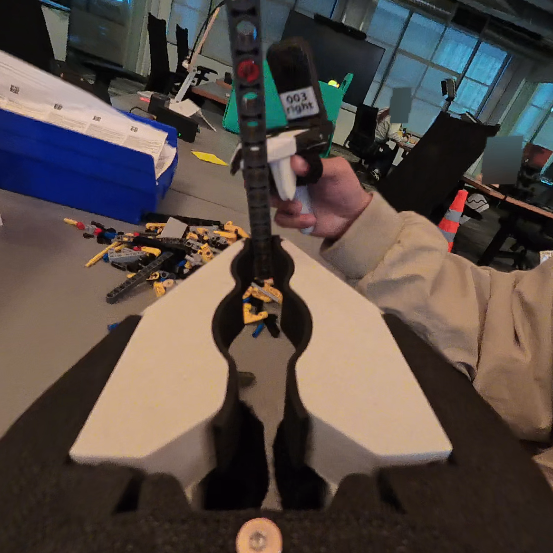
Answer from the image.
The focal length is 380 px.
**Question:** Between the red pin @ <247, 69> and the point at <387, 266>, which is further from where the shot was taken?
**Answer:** the point at <387, 266>

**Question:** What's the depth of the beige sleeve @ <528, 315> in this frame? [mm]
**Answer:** 428 mm

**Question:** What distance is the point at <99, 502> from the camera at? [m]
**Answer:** 0.057 m

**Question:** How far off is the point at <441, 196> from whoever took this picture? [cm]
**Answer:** 120.3 cm

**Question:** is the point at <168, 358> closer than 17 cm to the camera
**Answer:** yep

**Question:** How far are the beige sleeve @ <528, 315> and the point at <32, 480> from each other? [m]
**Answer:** 0.485 m

